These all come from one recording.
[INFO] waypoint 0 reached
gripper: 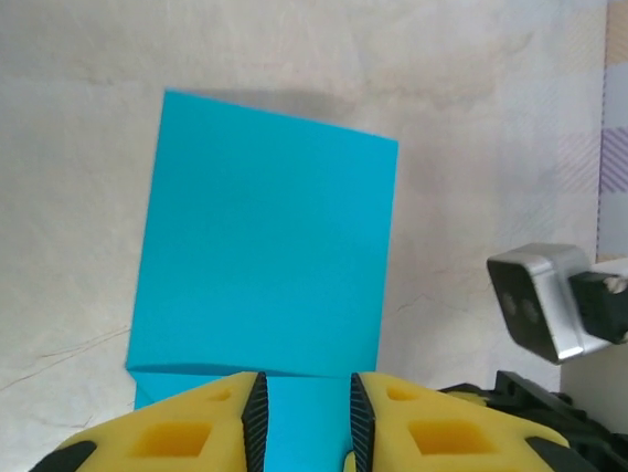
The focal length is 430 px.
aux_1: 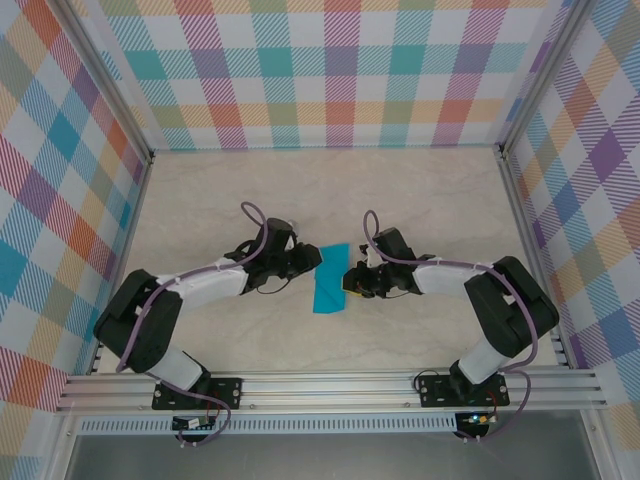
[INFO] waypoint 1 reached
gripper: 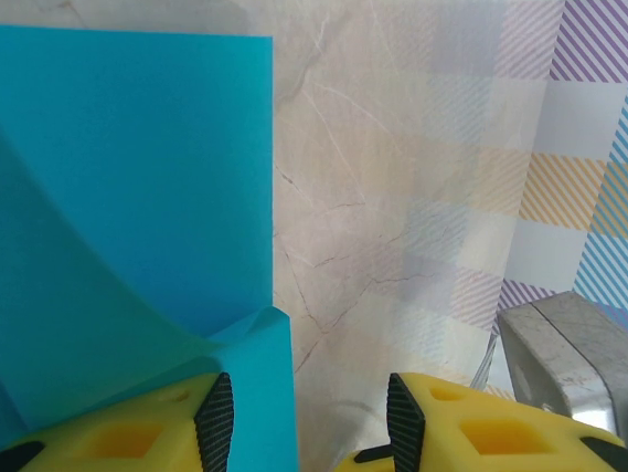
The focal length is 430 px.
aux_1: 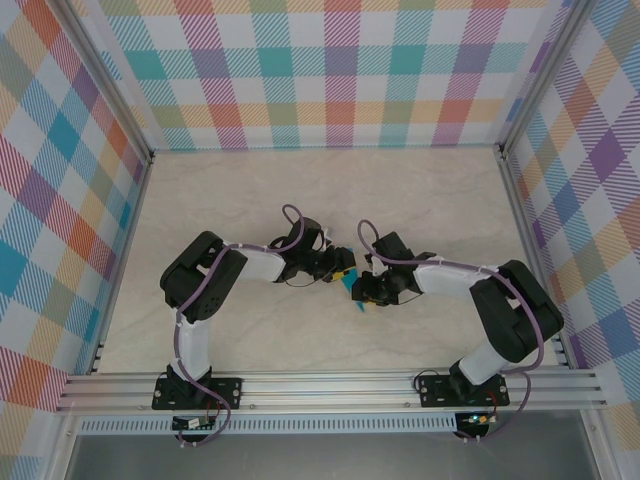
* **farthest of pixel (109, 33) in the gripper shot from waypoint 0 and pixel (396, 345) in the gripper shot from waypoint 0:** Pixel (396, 345) in the gripper shot from waypoint 0.
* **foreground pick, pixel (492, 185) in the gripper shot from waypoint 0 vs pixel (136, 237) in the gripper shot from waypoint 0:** Pixel (136, 237) in the gripper shot from waypoint 0.
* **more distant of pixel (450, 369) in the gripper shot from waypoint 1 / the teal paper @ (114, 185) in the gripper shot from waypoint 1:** Pixel (450, 369) in the gripper shot from waypoint 1.
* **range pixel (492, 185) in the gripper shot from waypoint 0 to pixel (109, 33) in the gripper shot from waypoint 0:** 284 millimetres.
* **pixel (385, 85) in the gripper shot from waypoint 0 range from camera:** 235 millimetres.
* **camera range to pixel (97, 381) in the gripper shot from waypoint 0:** 137 millimetres.
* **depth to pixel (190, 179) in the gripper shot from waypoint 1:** 79 millimetres.
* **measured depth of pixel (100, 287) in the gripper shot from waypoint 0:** 137 millimetres.
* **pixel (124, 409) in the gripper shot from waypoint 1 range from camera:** 71 millimetres.
